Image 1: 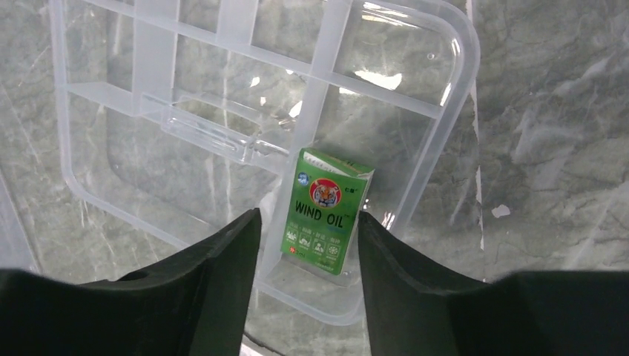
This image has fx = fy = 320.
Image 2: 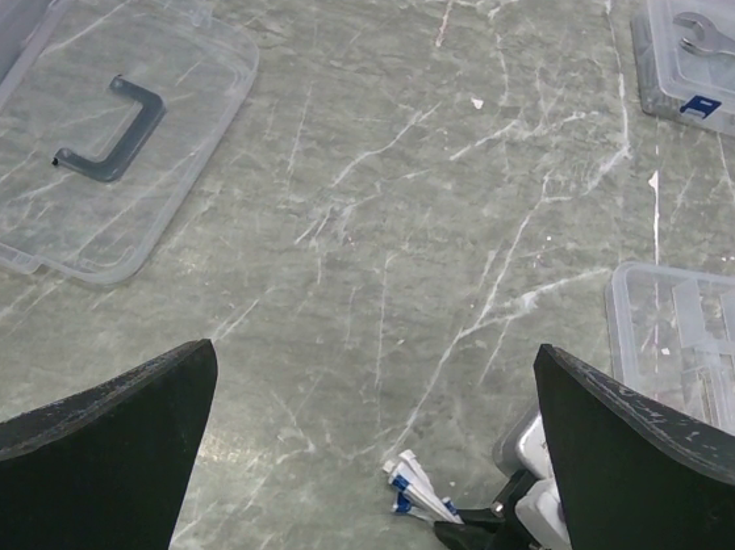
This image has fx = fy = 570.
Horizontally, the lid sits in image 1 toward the left.
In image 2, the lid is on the left.
